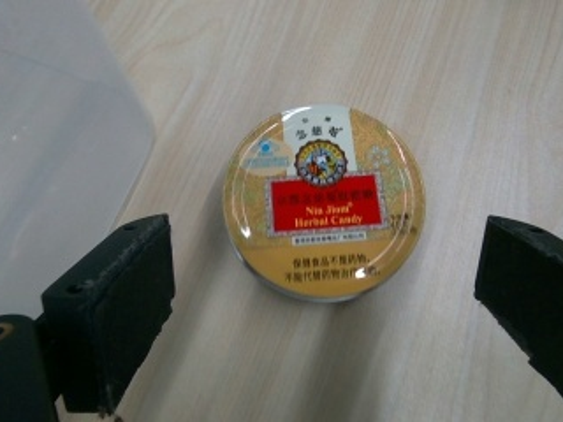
**Question:** Estimate how far from the lens point (176,349) is. Use m. Digits only.
**Answer:** 0.141

**Question:** Estimate the true distance between the tin at (324,203) and point (463,312). Use m. Digits only.
**Answer:** 0.069

**Question:** Which is the closer of the two, point (4,48) or point (248,180)?
**Answer:** point (248,180)

**Question:** camera to the tin at (324,203) distance pls
Use m. Digits only.
**Answer:** 0.131

**Question:** From the camera's viewpoint, is point (463,312) closer in than point (203,78)?
**Answer:** yes

**Question:** depth from camera for point (85,78)
Use m. Digits only.
**Answer:** 0.174

**Question:** Estimate how far from the lens point (463,76) is. Use m. Digits only.
**Answer:** 0.170

